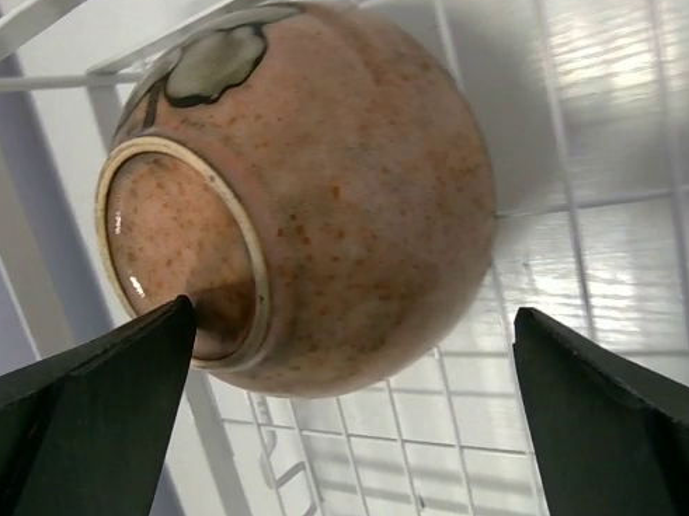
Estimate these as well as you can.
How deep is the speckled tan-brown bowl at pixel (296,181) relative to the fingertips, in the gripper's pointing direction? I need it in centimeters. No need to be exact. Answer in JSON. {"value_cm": 1}
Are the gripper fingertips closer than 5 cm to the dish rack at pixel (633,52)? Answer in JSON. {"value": false}
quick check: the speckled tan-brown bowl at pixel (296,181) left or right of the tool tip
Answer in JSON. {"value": "left"}
